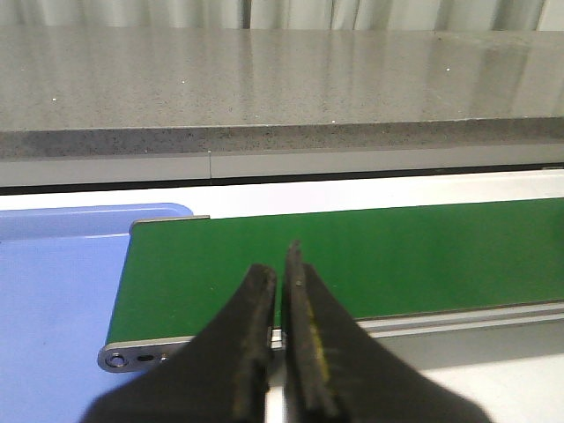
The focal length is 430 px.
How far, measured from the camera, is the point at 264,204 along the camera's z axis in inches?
23.48

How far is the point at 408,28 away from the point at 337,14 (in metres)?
0.20

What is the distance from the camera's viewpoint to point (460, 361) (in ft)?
1.30

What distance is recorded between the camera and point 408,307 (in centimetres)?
35.2

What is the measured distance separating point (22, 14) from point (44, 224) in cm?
79.2

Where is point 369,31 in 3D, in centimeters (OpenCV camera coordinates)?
(22.7, -41.9, 113.2)

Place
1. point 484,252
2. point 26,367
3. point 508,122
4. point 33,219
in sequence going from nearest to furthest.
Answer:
point 26,367, point 484,252, point 33,219, point 508,122

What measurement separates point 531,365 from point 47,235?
52.8 cm

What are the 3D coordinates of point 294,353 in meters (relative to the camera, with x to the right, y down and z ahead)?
(0.002, 0.031, 0.082)

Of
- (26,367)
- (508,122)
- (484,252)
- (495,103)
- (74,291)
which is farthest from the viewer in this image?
(495,103)

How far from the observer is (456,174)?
0.68 metres

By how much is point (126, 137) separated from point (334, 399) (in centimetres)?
56.7

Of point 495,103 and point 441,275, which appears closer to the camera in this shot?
point 441,275

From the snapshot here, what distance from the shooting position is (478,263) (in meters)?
0.40

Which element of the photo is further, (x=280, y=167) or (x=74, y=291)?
(x=280, y=167)

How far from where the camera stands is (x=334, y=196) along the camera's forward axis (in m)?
0.62

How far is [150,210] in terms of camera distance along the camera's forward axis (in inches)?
20.78

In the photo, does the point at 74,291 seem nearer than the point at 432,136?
Yes

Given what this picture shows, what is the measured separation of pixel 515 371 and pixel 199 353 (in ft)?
1.33

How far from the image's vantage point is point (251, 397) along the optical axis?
0.06 m

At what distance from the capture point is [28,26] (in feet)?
3.48

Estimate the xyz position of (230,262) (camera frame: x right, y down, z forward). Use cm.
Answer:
(-4.8, 6.4, 39.5)

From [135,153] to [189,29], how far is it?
2.051ft
